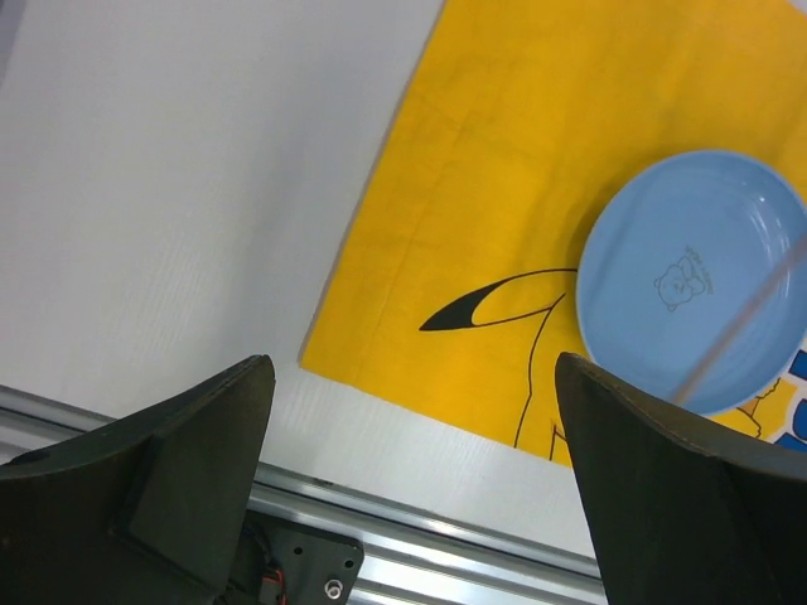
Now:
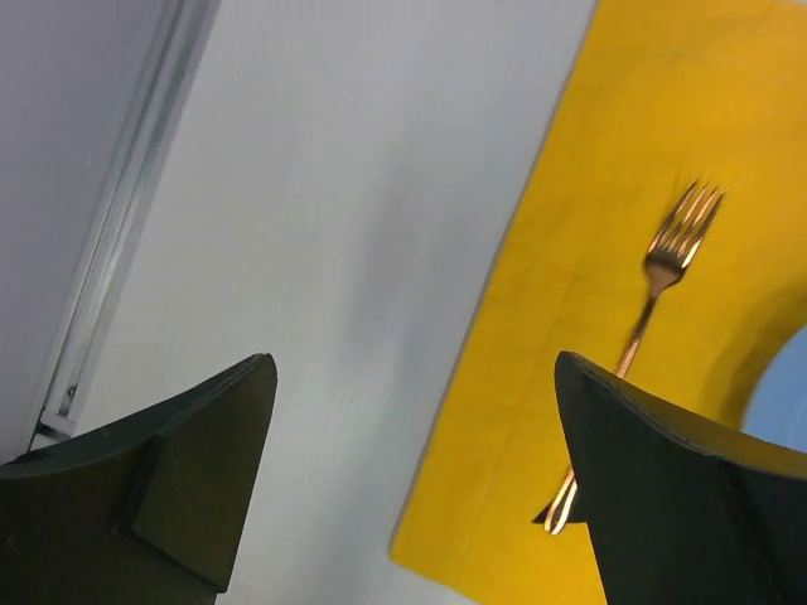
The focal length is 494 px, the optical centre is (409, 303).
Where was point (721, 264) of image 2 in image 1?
[573, 126]
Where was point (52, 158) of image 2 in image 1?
out of view
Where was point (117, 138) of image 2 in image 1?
out of view
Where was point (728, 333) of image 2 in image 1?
[572, 182]
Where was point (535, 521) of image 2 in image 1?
[424, 329]
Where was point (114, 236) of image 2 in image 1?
out of view
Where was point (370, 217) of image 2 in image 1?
[283, 53]
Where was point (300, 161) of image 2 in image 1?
out of view
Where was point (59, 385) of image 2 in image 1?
out of view
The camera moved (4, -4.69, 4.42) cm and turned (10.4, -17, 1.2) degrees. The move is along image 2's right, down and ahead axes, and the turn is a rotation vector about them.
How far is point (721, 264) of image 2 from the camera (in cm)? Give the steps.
Same point in image 1: (573, 126)
Lens distortion: small
Without the rotation = (573, 126) rotated by (-10.4, 17, -1.2) degrees = (742, 198)
Shift in y = 198 - 264 = -66 px
Pixels from centre = 198 - 303 = -105 px
Depth = (focal length * move down - pixels from centre * move ahead) / shift = (494 * (-4.69) - (-105) * 4.42) / (-66) = (-2316.86 - (-464.1)) / (-66) = -1852.76 / (-66) = 28.1 cm
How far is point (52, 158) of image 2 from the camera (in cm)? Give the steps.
Same point in image 1: out of view, so can't triangulate
Depth: about 32.8 cm
